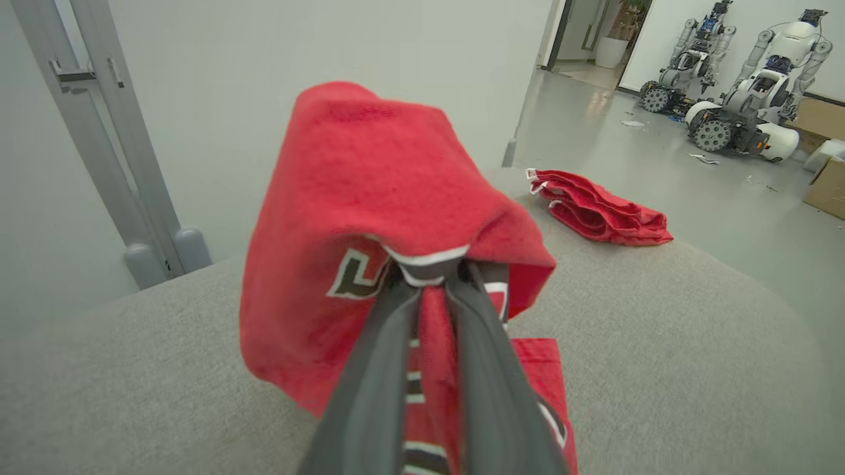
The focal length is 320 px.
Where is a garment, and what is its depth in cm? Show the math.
Location: (603, 216)
Edges: (584, 237), (606, 190)
Span in pixels = √((606 − 584)² + (237 − 190)²) = 52 px
Actual span ≈ 6.6 cm
Depth = focal length × actual span / span in pixels = 320 × 6.6 / 52 = 40.6 cm
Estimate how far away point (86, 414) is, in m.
0.188
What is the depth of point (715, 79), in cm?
282.2
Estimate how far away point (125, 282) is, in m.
0.487
